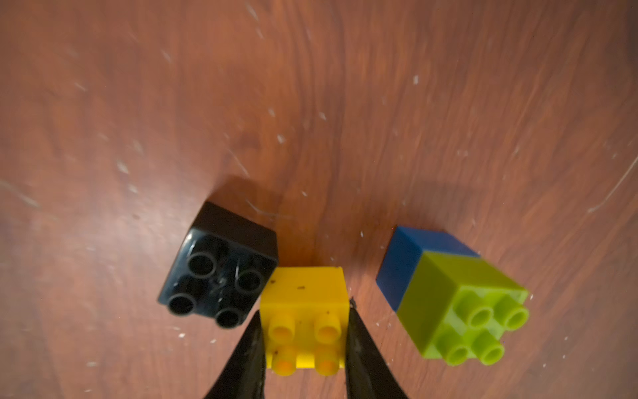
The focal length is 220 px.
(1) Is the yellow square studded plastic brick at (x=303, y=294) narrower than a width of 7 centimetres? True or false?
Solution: true
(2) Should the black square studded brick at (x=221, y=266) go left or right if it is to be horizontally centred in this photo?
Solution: right
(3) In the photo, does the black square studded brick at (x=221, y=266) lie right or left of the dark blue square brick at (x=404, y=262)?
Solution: left
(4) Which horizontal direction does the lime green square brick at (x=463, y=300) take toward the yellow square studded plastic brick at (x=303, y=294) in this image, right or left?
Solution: left
